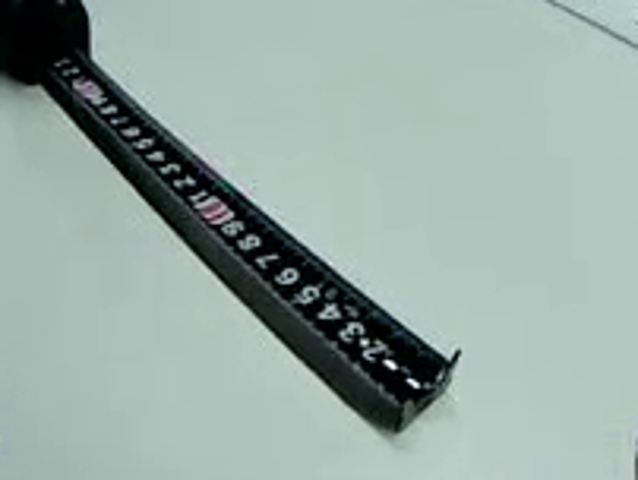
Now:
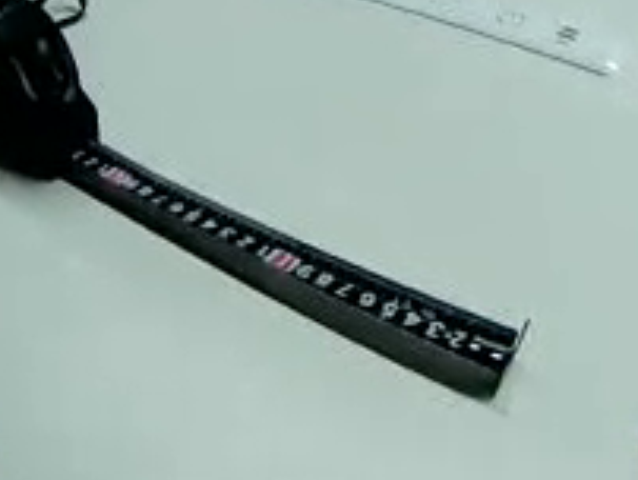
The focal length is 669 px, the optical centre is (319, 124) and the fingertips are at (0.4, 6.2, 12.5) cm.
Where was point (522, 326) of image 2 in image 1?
[453, 356]
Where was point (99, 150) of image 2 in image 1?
[83, 60]
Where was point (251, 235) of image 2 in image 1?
[193, 176]
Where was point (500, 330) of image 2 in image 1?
[427, 353]
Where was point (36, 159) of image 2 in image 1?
[23, 62]
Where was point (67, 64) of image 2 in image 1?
out of view
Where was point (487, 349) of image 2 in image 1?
[403, 372]
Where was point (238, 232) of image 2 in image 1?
[182, 169]
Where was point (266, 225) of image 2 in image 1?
[212, 168]
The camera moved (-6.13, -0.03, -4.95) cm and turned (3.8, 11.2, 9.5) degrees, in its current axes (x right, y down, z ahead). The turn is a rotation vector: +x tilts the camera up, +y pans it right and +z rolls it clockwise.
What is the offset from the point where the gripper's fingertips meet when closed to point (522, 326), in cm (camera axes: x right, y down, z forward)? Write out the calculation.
Match in image 1: (453, 356)
Lens distortion: significant, but it mostly cancels in the depth
Corrected for the turn = (453, 356) rotated by (-3.8, -11.2, -9.5) degrees = (362, 385)
Disparity in x = 362 - 522 = -160 px
Pixels from centre = 362 - 319 = 43 px
Depth = (focal length × move right - pixels from centre × move ahead) / disparity = (669 × (-6.13) - 43 × (-4.95)) / (-160) = (-4100.97 - (-212.85)) / (-160) = -3888.12 / (-160) = 24.3 cm
Right of the camera ≈ 7.9 cm
Down from the camera ≈ 7.9 cm
From the fingertips = (right, down, depth) - fingertips = (7.9, 7.9, 24.3) - (0.4, 6.2, 12.5) = (7.5, 1.7, 11.8) cm
Would closing now pinch that exact spot? no
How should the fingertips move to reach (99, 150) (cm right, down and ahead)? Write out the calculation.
Match in image 1: (83, 60)
Lens distortion: small
Corrected for the turn = (83, 60) rotated by (-3.8, -11.2, -9.5) degrees = (-80, 156)
Disparity in x = -80 - 99 = -179 px
Pixels from centre = -80 - 319 = -399 px
Depth = (focal length × move right - pixels from centre × move ahead) / disparity = (669 × (-6.13) - (-399) × (-4.95)) / (-179) = (-4100.97 - 1975.05) / (-179) = -6076.02 / (-179) = 33.9 cm
Right of the camera ≈ -11.6 cm
Down from the camera ≈ 1.4 cm
From the fingertips = (right, down, depth) - fingertips = (-11.6, 1.4, 33.9) - (0.4, 6.2, 12.5) = (-12.0, -4.8, 21.4) cm
Would closing now pinch that exact spot? no
